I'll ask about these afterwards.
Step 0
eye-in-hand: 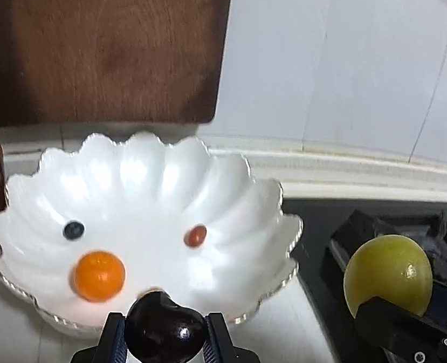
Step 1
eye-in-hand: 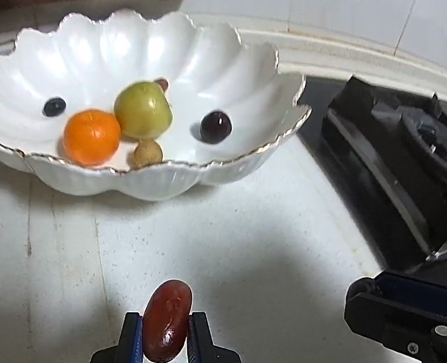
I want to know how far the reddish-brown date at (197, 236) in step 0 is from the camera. The reddish-brown date at (197, 236) in step 0 sits about 13 in away.
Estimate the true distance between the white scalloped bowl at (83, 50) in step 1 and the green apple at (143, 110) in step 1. Around 6 in.
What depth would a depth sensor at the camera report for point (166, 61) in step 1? The camera is 14 in from point (166, 61) in step 1.
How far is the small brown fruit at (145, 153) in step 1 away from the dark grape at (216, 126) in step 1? 3 in
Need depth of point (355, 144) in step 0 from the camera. Point (355, 144) in step 0 sits about 20 in away.
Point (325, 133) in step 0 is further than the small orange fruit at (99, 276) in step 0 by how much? By about 10 in.
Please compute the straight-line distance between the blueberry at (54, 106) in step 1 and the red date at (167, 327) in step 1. Estimated: 10 in.
